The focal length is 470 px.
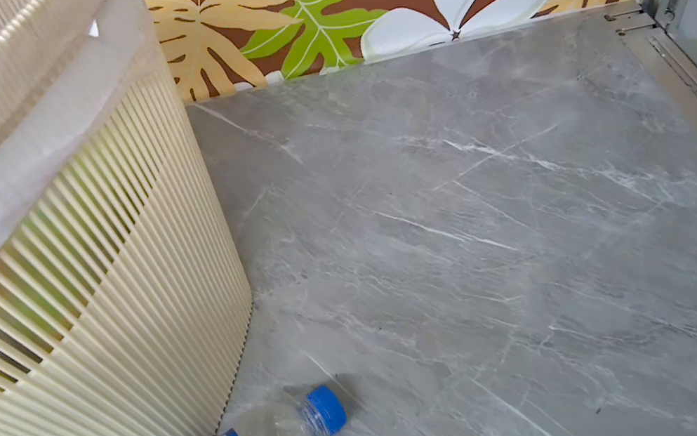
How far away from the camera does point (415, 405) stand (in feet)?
1.165

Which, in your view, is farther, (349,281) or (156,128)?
(349,281)

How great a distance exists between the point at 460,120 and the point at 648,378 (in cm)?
26.9

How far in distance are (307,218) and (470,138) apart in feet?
0.593

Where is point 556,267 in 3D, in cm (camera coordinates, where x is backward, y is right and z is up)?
(-40.9, 15.8, -3.6)

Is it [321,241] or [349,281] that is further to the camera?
[321,241]

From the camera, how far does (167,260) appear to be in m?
0.253

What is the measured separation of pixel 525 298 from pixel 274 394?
0.675 ft

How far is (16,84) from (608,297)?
1.310ft

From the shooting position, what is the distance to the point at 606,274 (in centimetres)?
40.2

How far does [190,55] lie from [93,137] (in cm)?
46.2

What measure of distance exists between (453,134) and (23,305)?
43.0 centimetres

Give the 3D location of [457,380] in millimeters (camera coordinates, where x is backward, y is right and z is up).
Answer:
(-363, 74, -110)

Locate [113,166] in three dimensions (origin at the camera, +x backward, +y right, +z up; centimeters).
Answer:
(-20.0, -10.7, 2.2)

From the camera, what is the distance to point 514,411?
34.8 centimetres

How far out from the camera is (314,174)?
0.504 m

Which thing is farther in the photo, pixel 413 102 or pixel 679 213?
pixel 413 102

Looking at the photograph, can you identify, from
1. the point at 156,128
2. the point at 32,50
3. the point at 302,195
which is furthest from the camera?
the point at 302,195

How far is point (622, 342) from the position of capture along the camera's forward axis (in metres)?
0.370

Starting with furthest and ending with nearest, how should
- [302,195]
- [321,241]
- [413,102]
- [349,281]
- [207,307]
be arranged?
[413,102]
[302,195]
[321,241]
[349,281]
[207,307]

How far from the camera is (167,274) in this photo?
0.254 meters

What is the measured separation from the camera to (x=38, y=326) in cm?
17.3

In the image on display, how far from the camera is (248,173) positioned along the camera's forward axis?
518 millimetres
